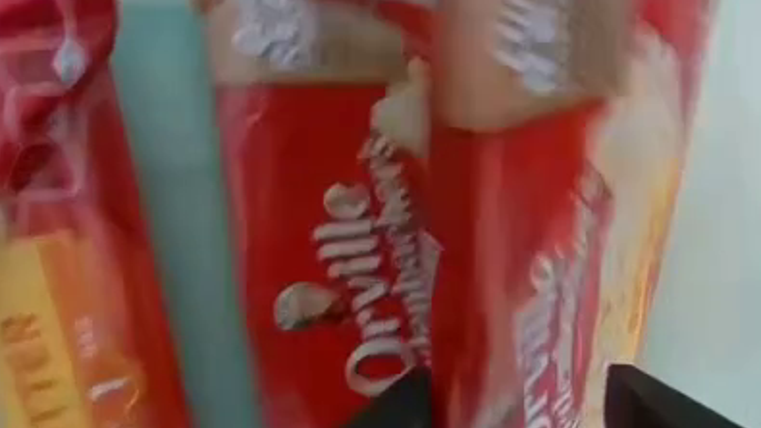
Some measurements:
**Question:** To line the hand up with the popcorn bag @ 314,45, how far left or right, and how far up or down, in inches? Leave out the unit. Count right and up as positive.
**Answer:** [-1.8, 2.4]

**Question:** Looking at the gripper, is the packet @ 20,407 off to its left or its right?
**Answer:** left

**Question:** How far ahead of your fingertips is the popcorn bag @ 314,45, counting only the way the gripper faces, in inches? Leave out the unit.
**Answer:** 2.2

